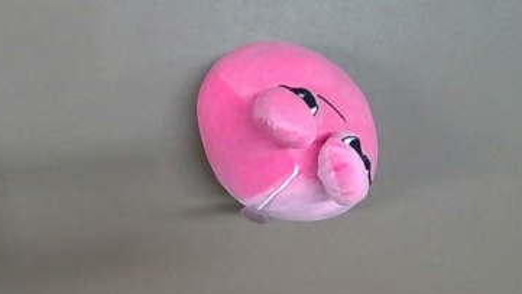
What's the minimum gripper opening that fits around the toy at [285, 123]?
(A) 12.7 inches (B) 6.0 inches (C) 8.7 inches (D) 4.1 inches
(B) 6.0 inches
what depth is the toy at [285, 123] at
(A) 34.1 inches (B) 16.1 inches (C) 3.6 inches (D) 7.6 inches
(B) 16.1 inches
